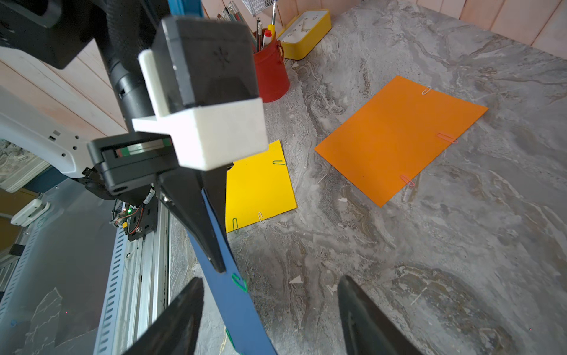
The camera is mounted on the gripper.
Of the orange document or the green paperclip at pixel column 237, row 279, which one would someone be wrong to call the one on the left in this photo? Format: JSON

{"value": "the orange document"}

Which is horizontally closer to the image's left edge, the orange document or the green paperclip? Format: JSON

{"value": "the green paperclip"}

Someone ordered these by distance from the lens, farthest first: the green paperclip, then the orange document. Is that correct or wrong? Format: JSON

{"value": "wrong"}

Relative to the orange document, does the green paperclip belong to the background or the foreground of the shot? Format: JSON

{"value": "the foreground"}

